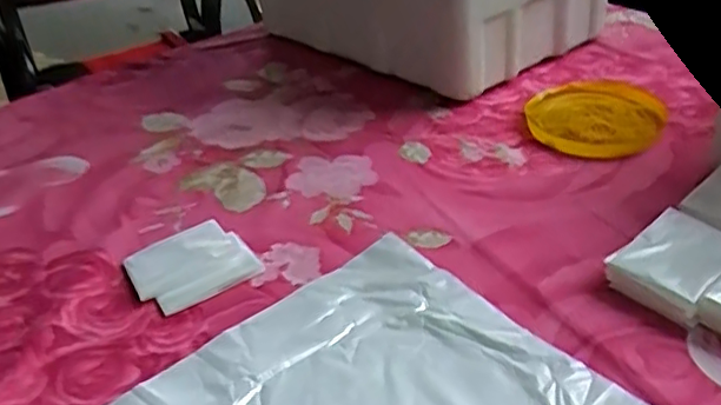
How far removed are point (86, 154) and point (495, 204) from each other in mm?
452

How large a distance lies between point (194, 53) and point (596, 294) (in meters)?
0.633

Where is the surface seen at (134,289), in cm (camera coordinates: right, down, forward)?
(-18.0, 6.9, 55.4)

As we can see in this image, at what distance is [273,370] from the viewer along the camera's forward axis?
46.0 cm

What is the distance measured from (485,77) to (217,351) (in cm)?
44.0

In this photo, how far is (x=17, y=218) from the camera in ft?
2.149

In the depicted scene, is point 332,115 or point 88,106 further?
point 88,106

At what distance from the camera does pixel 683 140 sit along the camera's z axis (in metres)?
0.634

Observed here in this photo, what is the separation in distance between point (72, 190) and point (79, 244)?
0.109m

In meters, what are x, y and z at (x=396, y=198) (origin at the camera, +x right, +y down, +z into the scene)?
(0.032, -0.004, 0.613)

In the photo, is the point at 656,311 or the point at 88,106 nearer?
the point at 656,311

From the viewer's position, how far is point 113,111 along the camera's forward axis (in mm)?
837

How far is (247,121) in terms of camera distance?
2.373 ft

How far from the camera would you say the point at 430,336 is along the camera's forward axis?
1.542ft

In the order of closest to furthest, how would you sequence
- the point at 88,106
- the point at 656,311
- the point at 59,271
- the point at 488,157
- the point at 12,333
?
the point at 656,311 → the point at 12,333 → the point at 59,271 → the point at 488,157 → the point at 88,106

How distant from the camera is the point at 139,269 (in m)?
0.566

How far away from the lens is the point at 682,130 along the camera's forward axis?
0.648 metres

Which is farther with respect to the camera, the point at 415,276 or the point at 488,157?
the point at 488,157

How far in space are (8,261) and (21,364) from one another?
0.461 feet

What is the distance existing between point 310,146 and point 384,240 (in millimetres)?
179

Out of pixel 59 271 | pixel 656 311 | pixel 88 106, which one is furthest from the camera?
pixel 88 106

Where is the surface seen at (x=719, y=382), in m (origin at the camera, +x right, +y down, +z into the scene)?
(0.218, 0.109, 0.422)

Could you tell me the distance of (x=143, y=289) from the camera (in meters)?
0.548
